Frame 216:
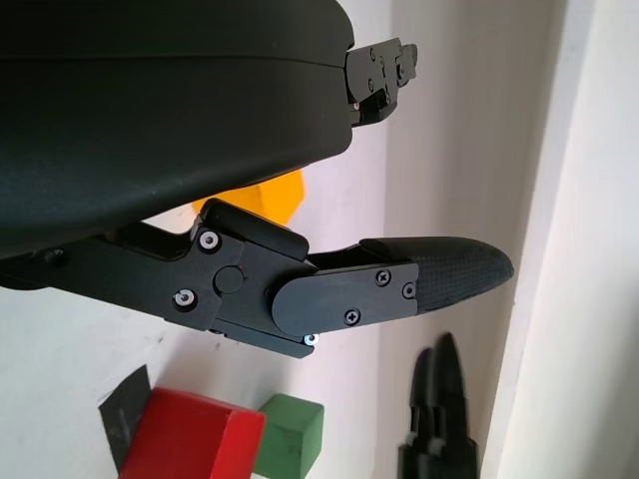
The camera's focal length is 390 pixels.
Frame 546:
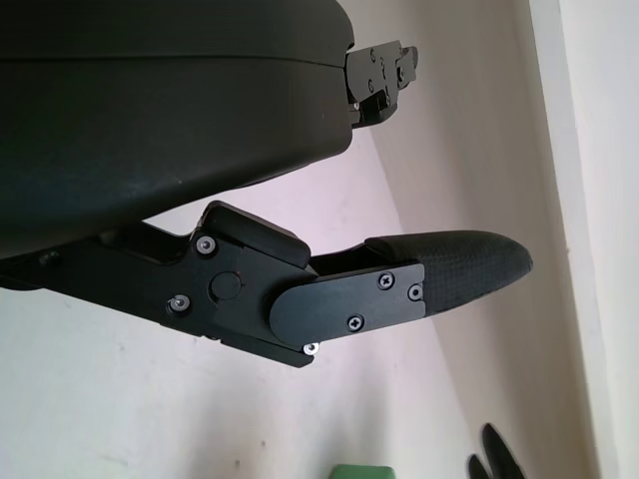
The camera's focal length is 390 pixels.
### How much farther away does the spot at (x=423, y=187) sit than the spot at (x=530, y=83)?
Approximately 4.1 inches

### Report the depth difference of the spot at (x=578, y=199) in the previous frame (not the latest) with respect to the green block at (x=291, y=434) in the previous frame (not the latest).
Approximately 7.3 inches

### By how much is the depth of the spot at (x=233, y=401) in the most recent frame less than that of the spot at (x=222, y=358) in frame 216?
1.6 inches

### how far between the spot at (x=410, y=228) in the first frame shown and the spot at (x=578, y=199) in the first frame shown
Approximately 7.7 inches

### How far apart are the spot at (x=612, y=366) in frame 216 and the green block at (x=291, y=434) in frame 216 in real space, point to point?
Approximately 19.6 inches

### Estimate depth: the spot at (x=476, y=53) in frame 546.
Approximately 14.4 inches

